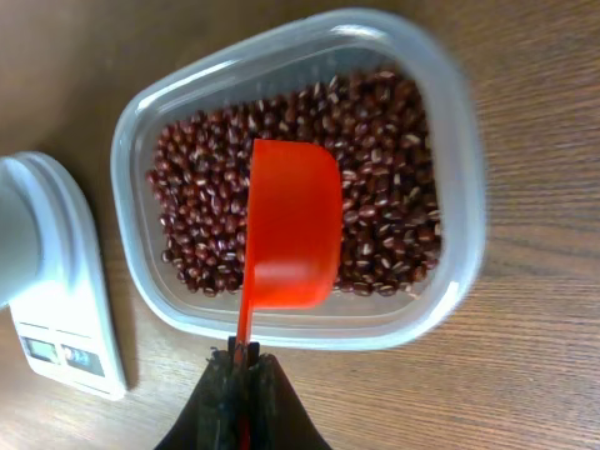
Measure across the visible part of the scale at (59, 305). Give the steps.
Real size ≈ 22.1 cm
Edges: (26, 153), (73, 386)
Size in pixels = √((73 − 26)² + (386 − 153)²) = 238 px
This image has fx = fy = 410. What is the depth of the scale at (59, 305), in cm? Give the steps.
Distance from the camera = focal length × real size / size in pixels = 410 × 22.1 / 238 = 38.1 cm
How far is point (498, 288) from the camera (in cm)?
18.1
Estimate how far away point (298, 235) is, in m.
0.107
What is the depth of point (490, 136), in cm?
17.4
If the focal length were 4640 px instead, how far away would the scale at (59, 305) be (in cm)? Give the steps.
Distance from the camera = focal length × real size / size in pixels = 4640 × 22.1 / 238 = 430.9 cm
